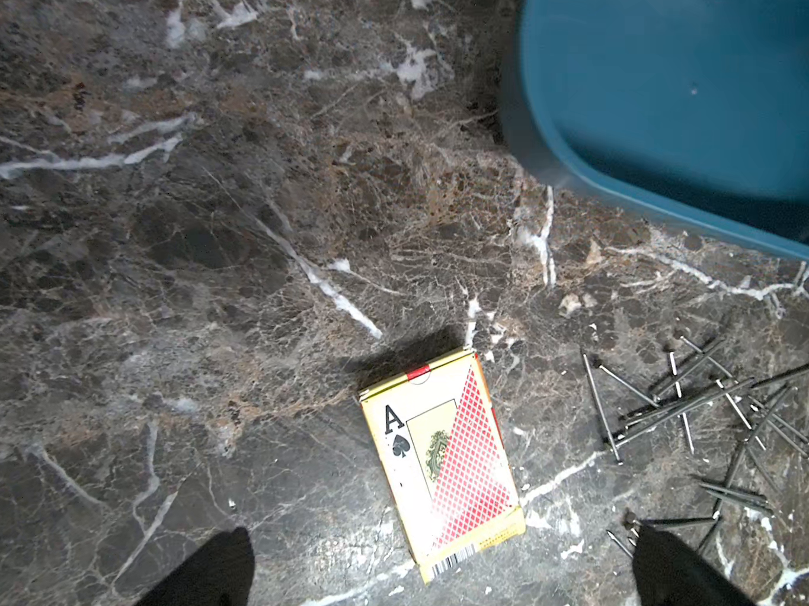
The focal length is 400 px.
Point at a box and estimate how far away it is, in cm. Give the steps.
Location: (428, 411)
Endpoints: (415, 369), (477, 551)
Size in the image = sqrt((477 - 415)^2 + (551 - 369)^2) = 192 px
Physical size ≈ 10.2 cm
Depth = focal length * physical size / size in the image = 400 * 10.2 / 192 = 21.2 cm
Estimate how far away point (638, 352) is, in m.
0.27
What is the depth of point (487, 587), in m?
0.24
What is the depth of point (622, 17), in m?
0.21
